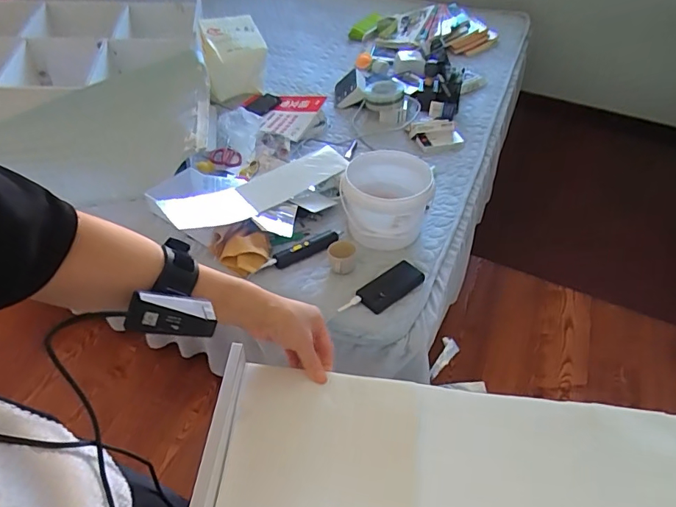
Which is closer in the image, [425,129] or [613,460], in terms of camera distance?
[613,460]

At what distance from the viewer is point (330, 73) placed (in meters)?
1.672

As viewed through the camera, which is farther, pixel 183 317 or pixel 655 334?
pixel 655 334

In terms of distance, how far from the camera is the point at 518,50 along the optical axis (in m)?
1.899

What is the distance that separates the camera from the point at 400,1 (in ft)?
7.174

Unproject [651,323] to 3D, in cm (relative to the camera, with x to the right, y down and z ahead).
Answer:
(96.3, 21.5, 149.7)

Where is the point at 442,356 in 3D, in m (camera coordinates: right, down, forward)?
(0.307, 0.303, 1.410)

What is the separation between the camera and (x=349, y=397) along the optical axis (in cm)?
53.2

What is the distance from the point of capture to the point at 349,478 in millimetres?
502

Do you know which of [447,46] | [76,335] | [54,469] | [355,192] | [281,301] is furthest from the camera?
[447,46]

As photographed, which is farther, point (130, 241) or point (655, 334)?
point (655, 334)

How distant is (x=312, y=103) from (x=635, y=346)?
4.017 ft

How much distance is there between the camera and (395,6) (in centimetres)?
218.3

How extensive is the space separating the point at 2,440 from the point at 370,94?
135.3 centimetres

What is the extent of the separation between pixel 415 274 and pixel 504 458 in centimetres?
53.7

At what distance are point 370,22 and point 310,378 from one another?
1.666m

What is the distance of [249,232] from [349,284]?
0.257 m

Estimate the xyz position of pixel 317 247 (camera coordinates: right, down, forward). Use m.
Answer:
(-0.047, -0.013, 1.065)

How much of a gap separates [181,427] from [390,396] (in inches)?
35.38

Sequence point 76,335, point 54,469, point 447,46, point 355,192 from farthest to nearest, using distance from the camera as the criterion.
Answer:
point 447,46 > point 76,335 > point 355,192 > point 54,469

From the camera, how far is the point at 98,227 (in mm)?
380

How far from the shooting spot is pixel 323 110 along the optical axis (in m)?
1.487

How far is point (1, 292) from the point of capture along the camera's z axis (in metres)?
0.324
